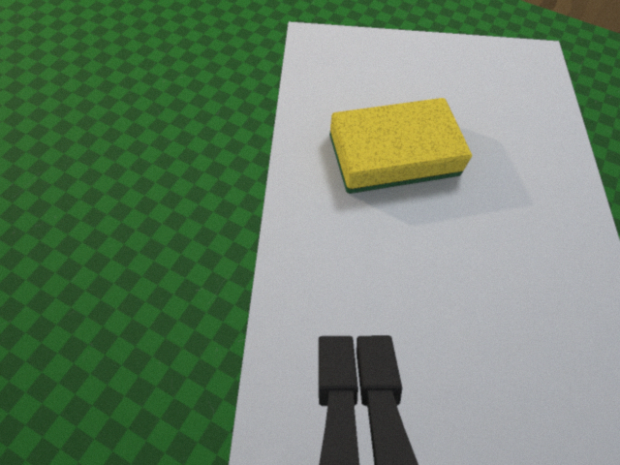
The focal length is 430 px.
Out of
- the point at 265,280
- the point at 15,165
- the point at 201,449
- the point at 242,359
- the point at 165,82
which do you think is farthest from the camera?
the point at 165,82

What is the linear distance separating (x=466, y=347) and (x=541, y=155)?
0.177 meters

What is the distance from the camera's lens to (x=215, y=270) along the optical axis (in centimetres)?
29.1

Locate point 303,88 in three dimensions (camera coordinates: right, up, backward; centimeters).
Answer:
(-0.5, 12.5, -37.1)

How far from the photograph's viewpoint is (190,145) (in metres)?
0.340

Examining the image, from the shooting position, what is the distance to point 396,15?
0.423m

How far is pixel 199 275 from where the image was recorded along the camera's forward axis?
11.38 inches

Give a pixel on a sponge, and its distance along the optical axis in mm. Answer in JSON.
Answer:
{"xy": [398, 144], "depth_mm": 313}

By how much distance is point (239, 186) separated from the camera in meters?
0.323

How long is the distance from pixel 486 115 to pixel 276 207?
19.8 centimetres

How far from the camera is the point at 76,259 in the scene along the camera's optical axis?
29.2 centimetres

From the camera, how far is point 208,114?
355 mm

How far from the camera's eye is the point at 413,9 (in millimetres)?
428

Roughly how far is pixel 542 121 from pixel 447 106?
0.096 m

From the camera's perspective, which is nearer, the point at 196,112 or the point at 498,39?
the point at 196,112

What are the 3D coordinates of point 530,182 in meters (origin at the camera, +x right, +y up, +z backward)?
(0.171, 0.039, -0.333)

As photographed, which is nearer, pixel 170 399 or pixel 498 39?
pixel 170 399
